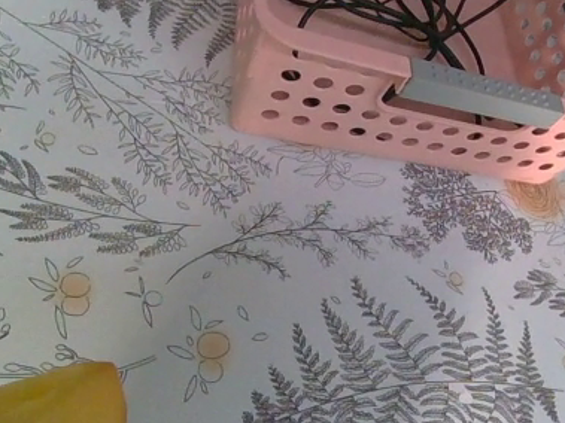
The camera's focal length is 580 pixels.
Q1. Compared to 3 cm, is the grey strip wider? Yes or no?
A1. No.

